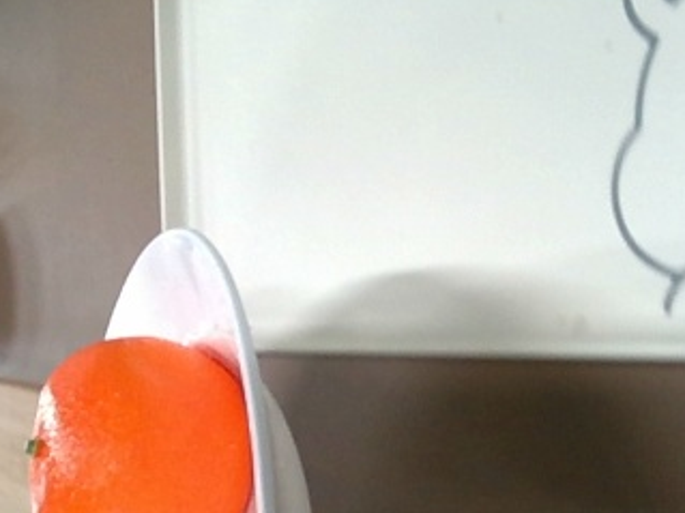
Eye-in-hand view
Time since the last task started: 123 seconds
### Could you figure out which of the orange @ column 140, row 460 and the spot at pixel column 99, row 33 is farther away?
the spot at pixel column 99, row 33

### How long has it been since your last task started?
It has been 123 seconds since the last task started.

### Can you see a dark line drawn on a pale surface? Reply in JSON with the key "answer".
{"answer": "yes"}

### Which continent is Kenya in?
Africa

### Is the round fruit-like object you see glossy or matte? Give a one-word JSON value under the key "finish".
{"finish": "glossy"}

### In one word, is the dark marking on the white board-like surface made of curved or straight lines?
Curved

